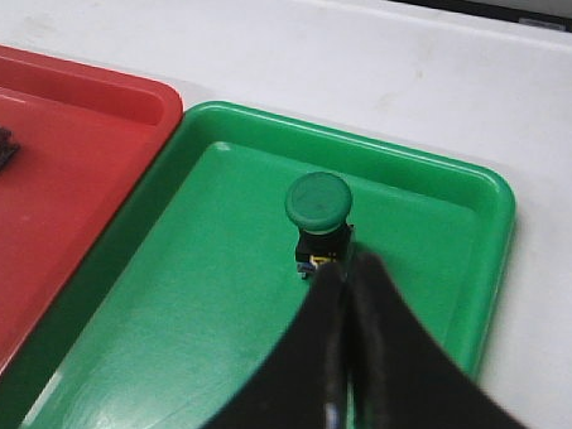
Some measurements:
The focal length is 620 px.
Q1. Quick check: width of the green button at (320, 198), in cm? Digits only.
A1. 3.6

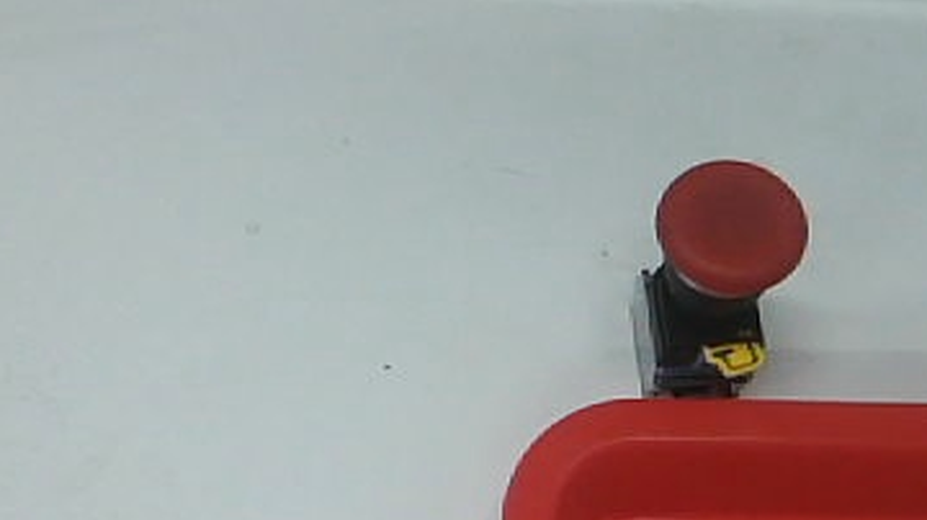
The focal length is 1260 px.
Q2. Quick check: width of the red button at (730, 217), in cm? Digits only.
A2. 3.8

